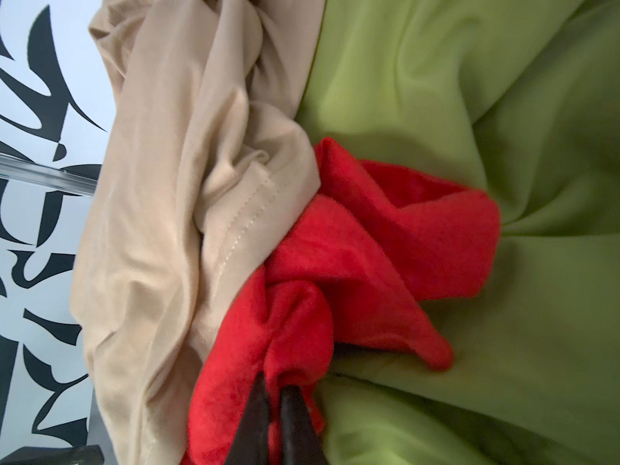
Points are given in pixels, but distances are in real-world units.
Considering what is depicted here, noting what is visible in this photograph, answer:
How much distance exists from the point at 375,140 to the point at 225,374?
0.099 meters

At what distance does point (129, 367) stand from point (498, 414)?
0.143m

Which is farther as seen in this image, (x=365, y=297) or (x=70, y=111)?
(x=70, y=111)

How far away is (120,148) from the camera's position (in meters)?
0.129

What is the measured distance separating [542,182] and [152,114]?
157mm

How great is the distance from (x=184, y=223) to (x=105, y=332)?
8.6 cm

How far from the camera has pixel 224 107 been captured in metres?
0.100

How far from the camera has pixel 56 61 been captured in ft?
0.798

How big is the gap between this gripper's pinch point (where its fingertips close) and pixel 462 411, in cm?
6.6

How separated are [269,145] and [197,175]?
0.106 feet

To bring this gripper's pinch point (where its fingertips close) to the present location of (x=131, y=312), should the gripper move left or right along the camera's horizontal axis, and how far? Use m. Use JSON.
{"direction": "left", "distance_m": 0.074}

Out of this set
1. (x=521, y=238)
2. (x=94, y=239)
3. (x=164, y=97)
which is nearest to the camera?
(x=521, y=238)

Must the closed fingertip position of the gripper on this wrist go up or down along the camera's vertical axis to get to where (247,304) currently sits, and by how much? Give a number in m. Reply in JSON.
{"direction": "up", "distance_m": 0.028}

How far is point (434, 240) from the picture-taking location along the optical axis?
0.275 feet

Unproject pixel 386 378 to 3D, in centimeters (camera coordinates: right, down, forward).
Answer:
(2.7, 4.9, 9.8)

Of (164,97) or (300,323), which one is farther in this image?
(164,97)

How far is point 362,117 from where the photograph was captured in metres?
0.110

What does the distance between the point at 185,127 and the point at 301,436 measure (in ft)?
0.381

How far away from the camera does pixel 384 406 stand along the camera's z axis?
3.67 inches

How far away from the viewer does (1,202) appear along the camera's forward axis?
42.9 cm

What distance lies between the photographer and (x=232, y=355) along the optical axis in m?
0.084

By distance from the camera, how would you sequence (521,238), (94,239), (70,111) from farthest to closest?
(70,111)
(94,239)
(521,238)

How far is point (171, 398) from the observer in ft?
0.336

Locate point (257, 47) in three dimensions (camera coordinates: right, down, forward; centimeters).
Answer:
(-2.7, -8.5, 12.6)

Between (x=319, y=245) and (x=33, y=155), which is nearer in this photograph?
(x=319, y=245)

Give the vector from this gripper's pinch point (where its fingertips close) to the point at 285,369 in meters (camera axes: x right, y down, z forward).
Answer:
(0.005, -0.011, -0.012)

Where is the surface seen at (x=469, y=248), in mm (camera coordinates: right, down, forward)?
(46, 4, 83)
